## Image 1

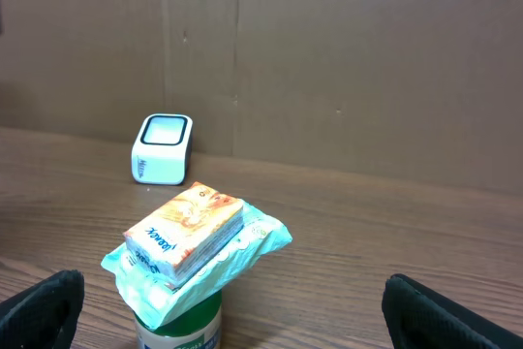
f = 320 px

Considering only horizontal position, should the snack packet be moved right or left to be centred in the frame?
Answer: right
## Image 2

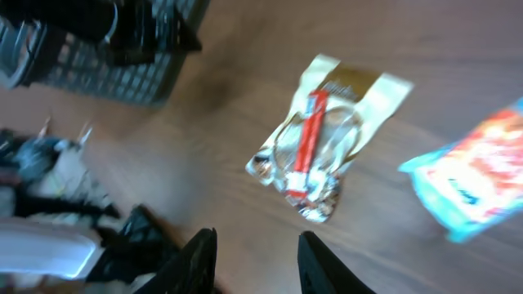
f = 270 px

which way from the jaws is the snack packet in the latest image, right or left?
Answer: right
